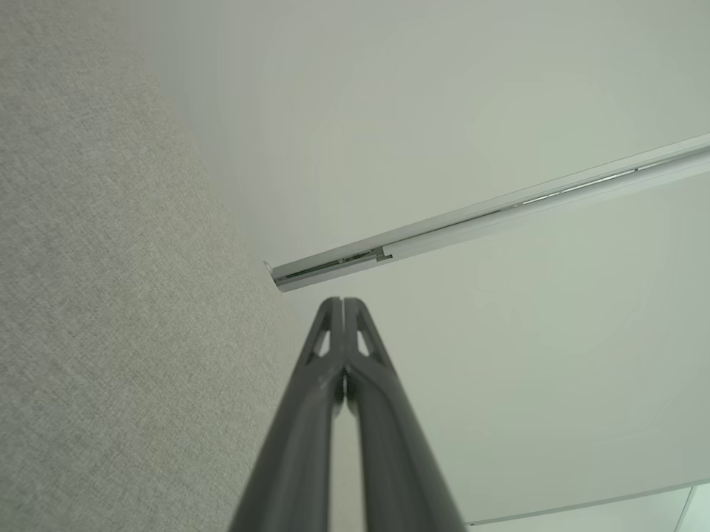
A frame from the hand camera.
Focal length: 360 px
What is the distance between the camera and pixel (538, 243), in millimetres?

770

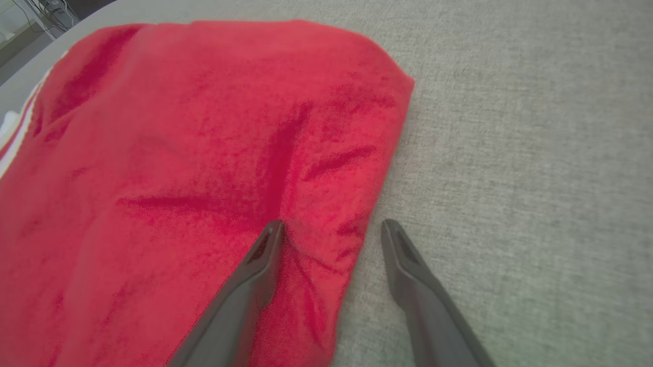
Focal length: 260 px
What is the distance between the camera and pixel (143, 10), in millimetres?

278

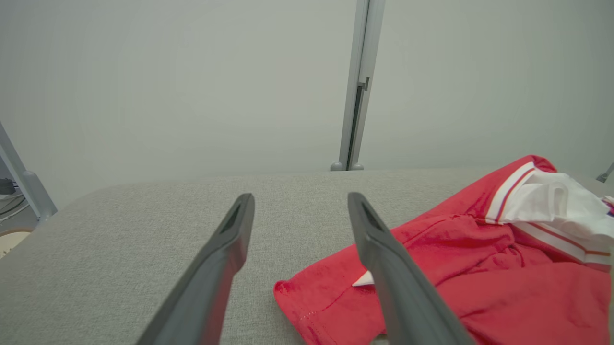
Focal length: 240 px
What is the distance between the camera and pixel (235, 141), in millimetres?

708

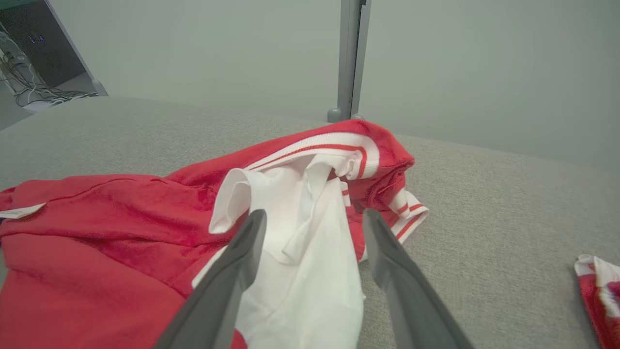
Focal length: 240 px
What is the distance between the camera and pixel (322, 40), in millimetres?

546

